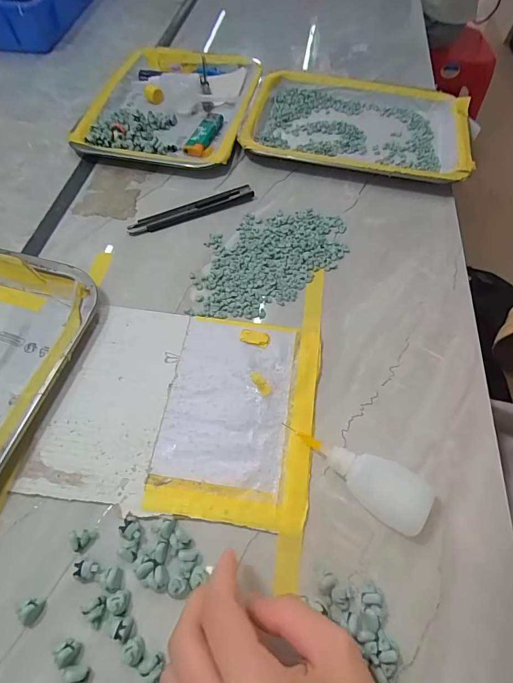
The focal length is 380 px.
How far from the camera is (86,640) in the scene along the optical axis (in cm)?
21.2

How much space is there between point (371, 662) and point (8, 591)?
0.21 meters

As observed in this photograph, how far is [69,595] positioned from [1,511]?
0.07m

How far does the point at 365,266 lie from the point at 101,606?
1.087 feet

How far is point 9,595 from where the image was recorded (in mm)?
224

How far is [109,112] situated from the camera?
482mm

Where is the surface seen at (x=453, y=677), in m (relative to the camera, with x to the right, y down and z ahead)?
(0.108, 0.184, 0.209)

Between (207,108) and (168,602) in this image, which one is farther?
(207,108)

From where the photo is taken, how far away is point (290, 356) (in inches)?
11.89

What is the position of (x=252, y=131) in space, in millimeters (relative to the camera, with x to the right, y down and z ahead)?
(-5, -262, 467)

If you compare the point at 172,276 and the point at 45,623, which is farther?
the point at 172,276

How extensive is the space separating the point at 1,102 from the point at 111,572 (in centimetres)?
61.9

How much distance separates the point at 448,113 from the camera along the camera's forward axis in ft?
1.67

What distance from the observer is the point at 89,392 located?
0.937ft

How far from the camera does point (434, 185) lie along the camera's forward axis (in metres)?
0.42

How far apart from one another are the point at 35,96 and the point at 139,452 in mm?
558

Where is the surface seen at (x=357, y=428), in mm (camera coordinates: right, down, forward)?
(74, 64, 279)

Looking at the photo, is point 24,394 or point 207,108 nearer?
point 24,394

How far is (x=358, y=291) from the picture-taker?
0.35m

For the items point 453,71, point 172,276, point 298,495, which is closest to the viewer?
point 298,495

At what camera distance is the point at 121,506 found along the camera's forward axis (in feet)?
0.81

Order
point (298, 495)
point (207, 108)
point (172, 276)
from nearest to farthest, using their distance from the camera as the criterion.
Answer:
point (298, 495)
point (172, 276)
point (207, 108)

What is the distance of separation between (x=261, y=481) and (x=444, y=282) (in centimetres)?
25.1
